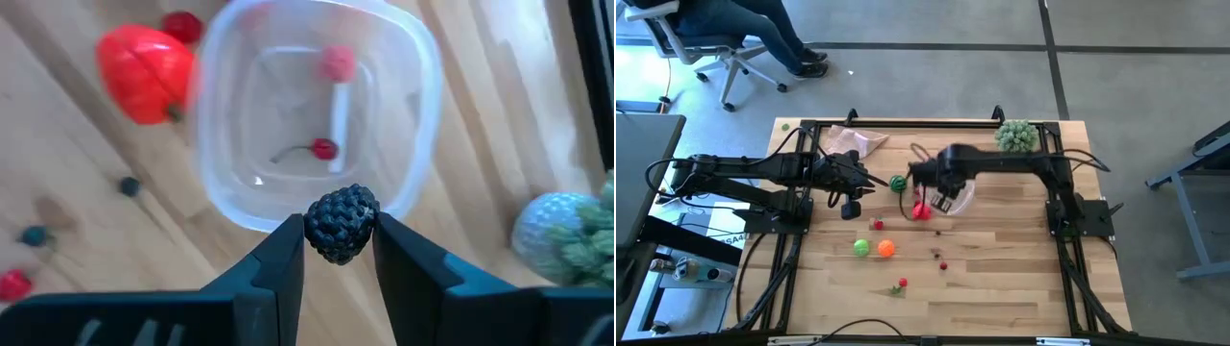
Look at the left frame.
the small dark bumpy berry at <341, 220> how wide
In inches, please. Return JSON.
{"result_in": 1.1}

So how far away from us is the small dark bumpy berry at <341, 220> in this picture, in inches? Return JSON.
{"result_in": 4.0}

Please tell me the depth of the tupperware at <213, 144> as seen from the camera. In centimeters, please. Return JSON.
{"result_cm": 24.6}

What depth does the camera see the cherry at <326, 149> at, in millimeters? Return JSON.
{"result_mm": 262}

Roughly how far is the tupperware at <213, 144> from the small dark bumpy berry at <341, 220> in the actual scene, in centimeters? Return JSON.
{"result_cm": 17.4}

